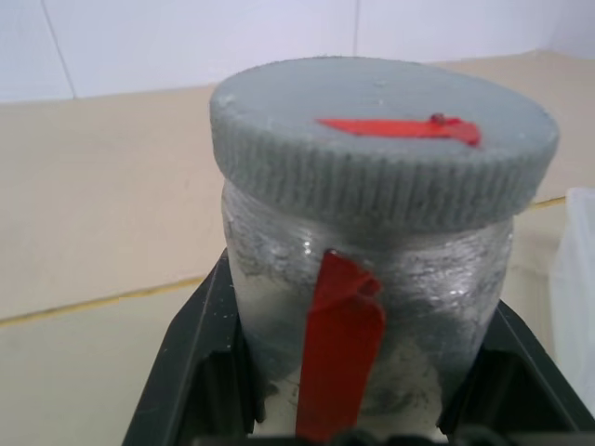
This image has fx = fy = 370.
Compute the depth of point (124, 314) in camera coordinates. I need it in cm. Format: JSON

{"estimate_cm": 17}

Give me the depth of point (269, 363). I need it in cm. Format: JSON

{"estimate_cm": 6}

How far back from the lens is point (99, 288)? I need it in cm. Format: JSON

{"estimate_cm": 18}

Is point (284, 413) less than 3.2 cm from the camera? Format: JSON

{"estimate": false}

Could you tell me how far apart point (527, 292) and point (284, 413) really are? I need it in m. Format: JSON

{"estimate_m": 0.17}

